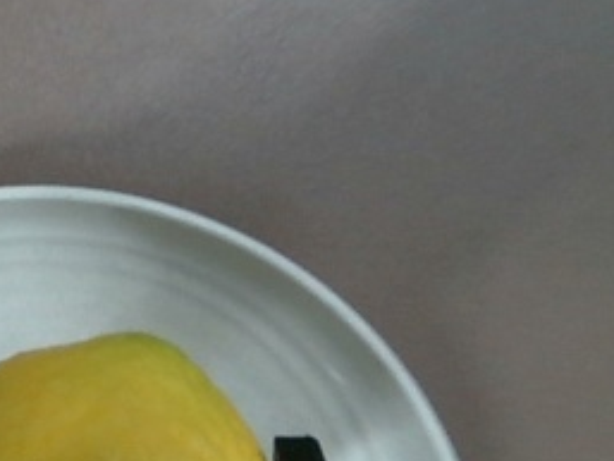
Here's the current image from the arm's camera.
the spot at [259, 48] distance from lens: 221 mm
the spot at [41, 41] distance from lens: 212 mm
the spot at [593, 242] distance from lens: 241 mm
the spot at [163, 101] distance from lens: 219 mm
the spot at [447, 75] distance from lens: 230 mm
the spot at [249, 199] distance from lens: 225 mm
